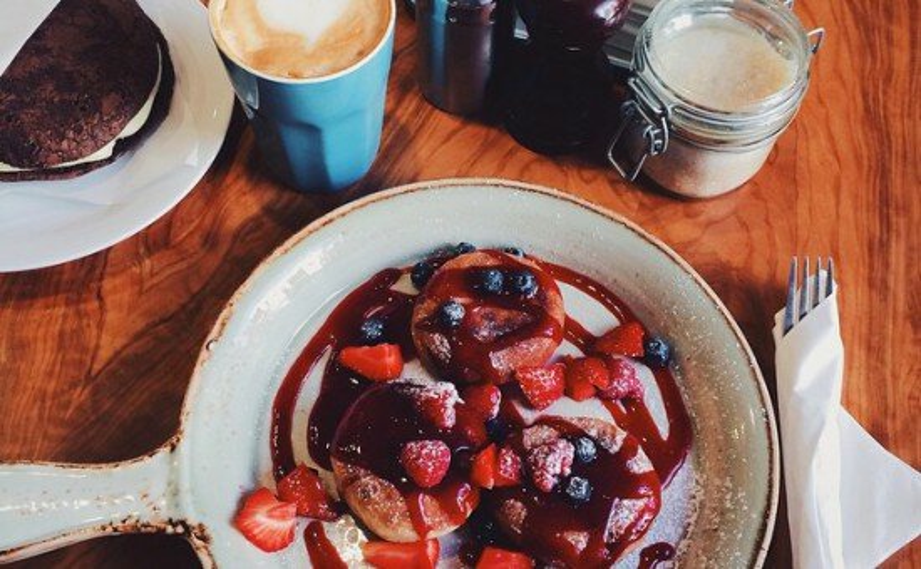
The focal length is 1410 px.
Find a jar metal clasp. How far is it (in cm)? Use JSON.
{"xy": [645, 126], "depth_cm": 70.6}
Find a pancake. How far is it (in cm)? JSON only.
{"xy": [385, 471], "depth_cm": 62.5}
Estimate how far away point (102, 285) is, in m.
0.702
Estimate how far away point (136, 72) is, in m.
0.707
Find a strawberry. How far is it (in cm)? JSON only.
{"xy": [267, 521], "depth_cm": 61.8}
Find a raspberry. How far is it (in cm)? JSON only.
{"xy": [434, 400], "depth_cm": 63.5}
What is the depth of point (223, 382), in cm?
64.4
